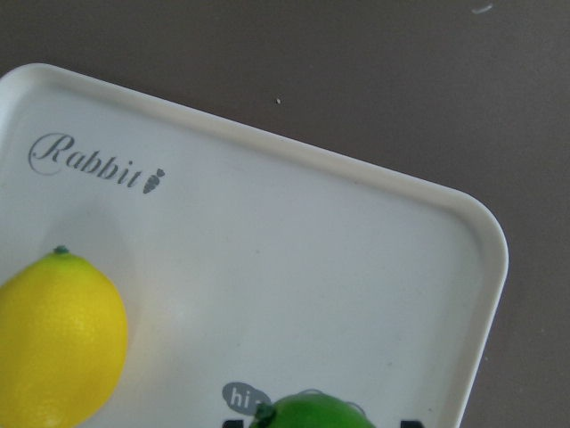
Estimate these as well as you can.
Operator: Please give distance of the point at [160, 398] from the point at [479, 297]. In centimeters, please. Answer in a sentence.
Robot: The distance from the point at [160, 398] to the point at [479, 297] is 18.4 centimetres.
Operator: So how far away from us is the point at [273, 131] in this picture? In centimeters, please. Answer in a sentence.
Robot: The point at [273, 131] has a depth from the camera of 23.7 centimetres.
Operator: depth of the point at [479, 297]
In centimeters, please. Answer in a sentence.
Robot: The point at [479, 297] lies at roughly 21.5 centimetres from the camera.
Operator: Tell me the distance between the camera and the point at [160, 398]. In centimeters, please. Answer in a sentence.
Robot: From where the picture was taken, the point at [160, 398] is about 23.5 centimetres away.
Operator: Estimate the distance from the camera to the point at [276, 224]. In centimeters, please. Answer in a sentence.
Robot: Seen from the camera, the point at [276, 224] lies at a depth of 23.2 centimetres.
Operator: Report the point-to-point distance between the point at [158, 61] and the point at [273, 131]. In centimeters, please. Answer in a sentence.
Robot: The Euclidean distance from the point at [158, 61] to the point at [273, 131] measures 8.4 centimetres.
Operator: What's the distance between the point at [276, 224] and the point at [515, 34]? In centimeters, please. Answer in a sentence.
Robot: The point at [276, 224] and the point at [515, 34] are 16.6 centimetres apart.
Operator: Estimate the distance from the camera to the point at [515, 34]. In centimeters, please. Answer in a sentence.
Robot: The point at [515, 34] sits 22.3 centimetres from the camera.
